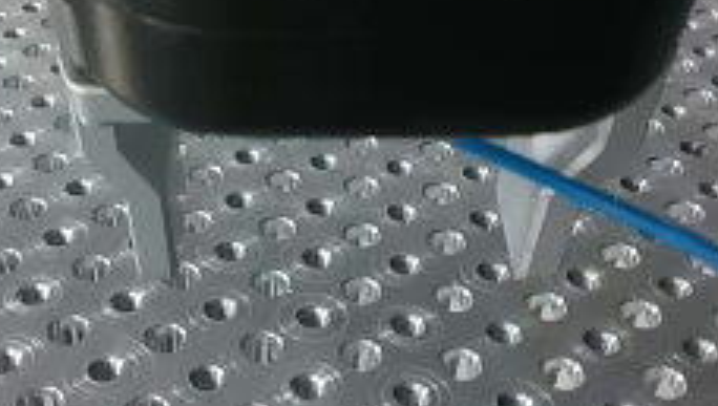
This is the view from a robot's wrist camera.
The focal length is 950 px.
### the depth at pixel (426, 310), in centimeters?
20.8 cm

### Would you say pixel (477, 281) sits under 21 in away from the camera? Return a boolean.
true

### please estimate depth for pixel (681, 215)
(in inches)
9.8 in

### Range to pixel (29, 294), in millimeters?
201 mm

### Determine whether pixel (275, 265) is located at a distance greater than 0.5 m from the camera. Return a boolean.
false

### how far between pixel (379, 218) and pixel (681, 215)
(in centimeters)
7.8 cm

